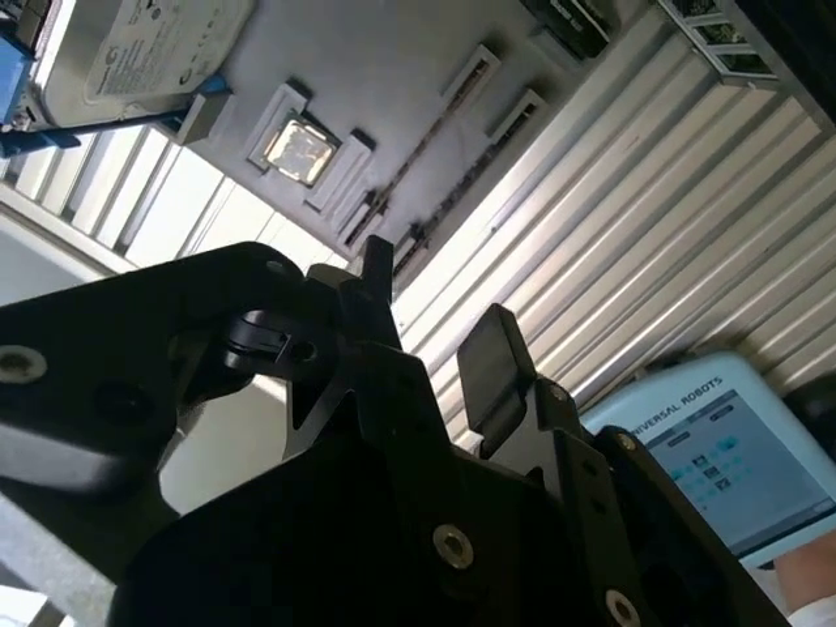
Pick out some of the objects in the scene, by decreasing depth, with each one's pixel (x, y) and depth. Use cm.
- square cpu chip: [301, 150]; 31.7 cm
- grey metal frame: [689, 25]; 27.3 cm
- silver hard drive: [99, 60]; 19.5 cm
- blue plastic holder: [21, 137]; 19.0 cm

